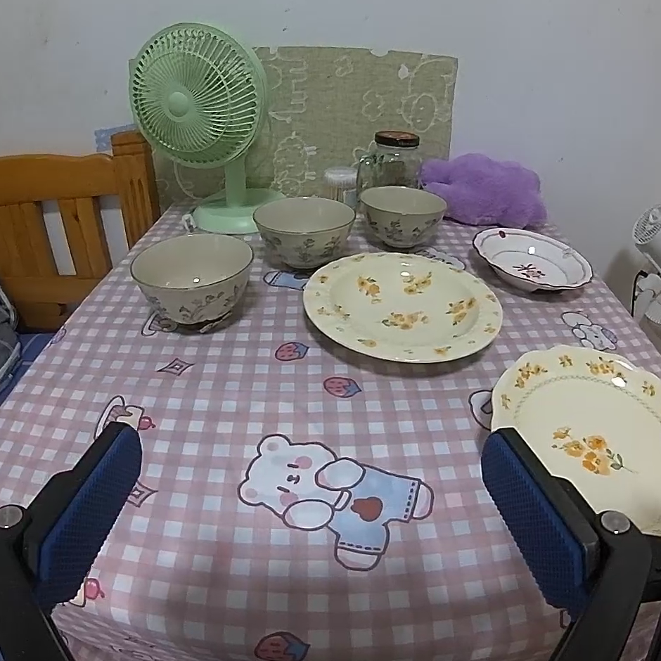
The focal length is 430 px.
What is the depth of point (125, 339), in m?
0.430
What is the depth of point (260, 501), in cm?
27.9
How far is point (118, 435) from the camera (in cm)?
9.8
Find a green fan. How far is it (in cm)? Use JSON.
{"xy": [198, 87], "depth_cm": 49.7}
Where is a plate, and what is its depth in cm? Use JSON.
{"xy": [385, 306], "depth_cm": 47.8}
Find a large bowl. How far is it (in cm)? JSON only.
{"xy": [190, 271], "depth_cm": 47.6}
